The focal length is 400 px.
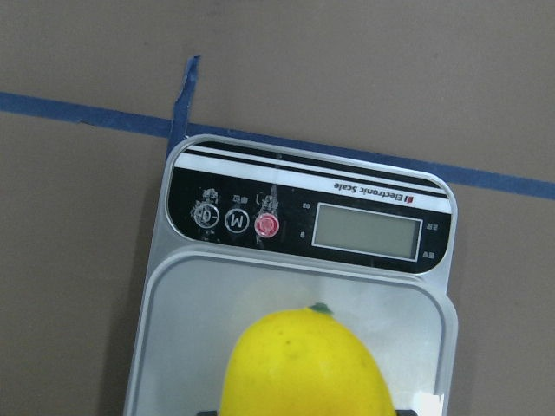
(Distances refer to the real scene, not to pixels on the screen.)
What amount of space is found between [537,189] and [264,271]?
6.24 inches

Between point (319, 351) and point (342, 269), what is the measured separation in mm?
43

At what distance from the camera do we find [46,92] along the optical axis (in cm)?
20.4

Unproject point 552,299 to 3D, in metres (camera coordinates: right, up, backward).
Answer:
(0.150, -0.049, -0.219)

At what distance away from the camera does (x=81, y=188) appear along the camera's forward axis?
20.5cm

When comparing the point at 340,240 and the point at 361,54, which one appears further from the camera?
the point at 361,54

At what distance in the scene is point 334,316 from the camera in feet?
0.58

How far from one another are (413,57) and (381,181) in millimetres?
76

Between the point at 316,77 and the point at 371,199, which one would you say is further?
the point at 316,77

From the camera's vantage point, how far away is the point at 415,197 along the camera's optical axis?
19.6 cm

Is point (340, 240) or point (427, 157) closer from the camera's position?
point (340, 240)

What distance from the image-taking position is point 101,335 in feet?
0.67

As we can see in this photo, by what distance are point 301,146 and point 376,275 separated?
0.250 feet

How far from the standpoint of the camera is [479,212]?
21.6 centimetres

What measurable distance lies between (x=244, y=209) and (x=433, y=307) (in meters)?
0.10

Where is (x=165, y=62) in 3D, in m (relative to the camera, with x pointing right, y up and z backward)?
(-0.058, 0.076, -0.209)

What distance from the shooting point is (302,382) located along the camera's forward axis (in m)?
0.14

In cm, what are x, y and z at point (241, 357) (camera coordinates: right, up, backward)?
(-1.4, -5.9, -16.0)

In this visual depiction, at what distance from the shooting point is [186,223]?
18.6 centimetres

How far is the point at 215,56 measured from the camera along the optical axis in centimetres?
21.1

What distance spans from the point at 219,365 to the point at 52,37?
18.2cm
